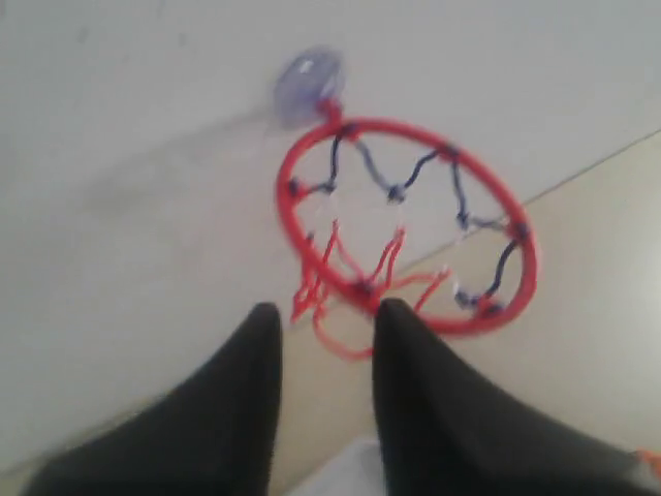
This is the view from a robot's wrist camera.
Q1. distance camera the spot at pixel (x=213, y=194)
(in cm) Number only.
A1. 22.9

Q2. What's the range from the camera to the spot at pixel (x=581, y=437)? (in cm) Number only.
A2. 6.3

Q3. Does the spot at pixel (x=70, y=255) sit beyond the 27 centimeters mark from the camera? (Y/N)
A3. N

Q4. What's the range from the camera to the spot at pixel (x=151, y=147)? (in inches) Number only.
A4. 7.5

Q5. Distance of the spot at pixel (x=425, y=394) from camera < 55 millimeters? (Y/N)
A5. N

